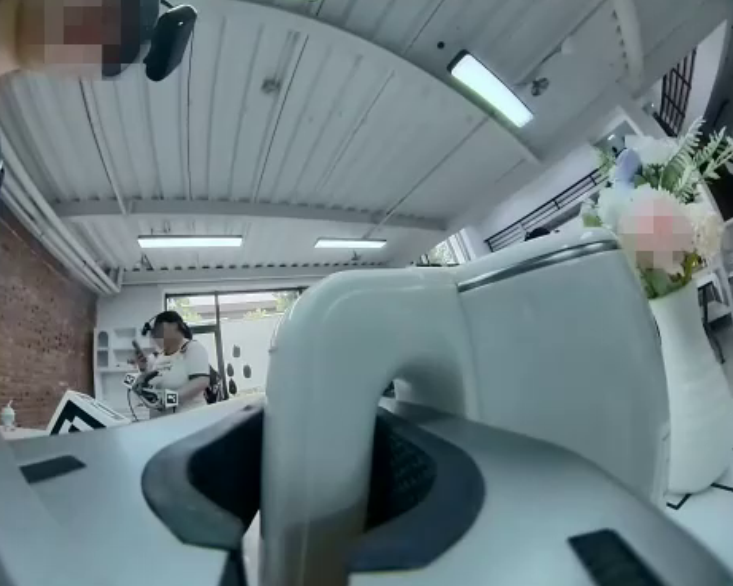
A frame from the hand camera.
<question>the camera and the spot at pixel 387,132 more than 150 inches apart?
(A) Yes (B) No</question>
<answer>B</answer>
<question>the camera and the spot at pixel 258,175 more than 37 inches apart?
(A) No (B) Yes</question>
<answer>B</answer>
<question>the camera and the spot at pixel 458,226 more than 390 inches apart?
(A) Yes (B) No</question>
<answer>B</answer>
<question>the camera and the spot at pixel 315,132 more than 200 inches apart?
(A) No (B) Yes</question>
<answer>A</answer>
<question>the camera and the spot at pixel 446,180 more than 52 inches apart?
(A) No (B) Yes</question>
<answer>B</answer>
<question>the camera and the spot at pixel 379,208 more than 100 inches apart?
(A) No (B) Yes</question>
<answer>B</answer>
